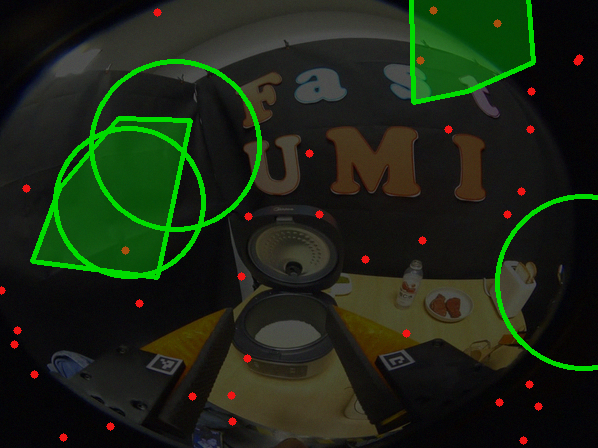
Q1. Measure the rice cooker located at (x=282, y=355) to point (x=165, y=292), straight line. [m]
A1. 0.743

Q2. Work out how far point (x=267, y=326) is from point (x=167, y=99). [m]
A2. 1.388

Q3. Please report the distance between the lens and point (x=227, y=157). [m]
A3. 1.090

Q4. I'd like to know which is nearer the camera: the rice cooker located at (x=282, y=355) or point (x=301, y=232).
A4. rice cooker located at (x=282, y=355)

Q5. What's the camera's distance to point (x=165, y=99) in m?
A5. 0.748

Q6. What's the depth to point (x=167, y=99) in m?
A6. 0.766

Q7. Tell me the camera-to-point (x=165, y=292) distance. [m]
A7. 0.715

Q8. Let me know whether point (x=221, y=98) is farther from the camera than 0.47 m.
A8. Yes.

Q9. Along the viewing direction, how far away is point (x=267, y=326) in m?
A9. 0.481

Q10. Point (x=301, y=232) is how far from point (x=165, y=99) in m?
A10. 1.199

